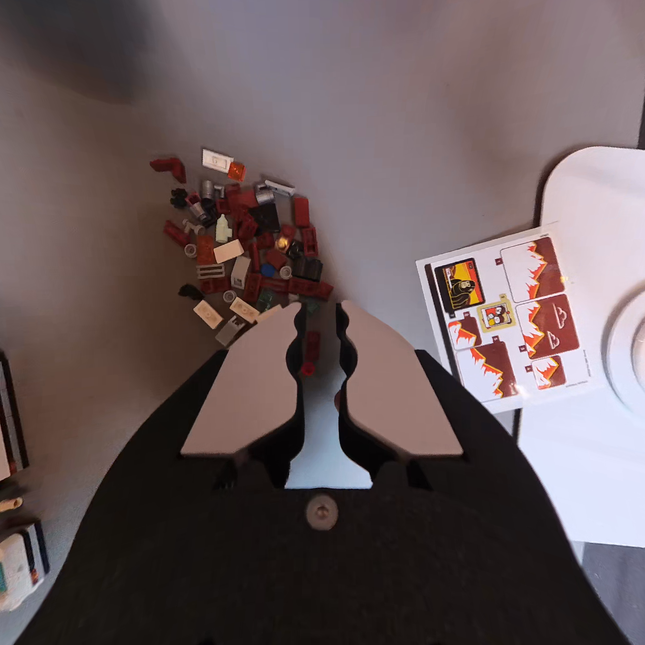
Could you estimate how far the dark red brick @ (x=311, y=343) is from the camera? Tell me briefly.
The distance from the camera to the dark red brick @ (x=311, y=343) is 15.6 centimeters.
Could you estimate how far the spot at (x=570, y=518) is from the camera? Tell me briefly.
The distance from the camera to the spot at (x=570, y=518) is 15.8 centimeters.
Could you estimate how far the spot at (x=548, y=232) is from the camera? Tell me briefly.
The distance from the camera to the spot at (x=548, y=232) is 15.5 centimeters.
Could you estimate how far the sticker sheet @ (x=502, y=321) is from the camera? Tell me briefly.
The distance from the camera to the sticker sheet @ (x=502, y=321) is 15.8 centimeters.
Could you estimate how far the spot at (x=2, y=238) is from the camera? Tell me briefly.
The distance from the camera to the spot at (x=2, y=238) is 15.8 centimeters.
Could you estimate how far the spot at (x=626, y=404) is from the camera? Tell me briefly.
The distance from the camera to the spot at (x=626, y=404) is 15.4 centimeters.
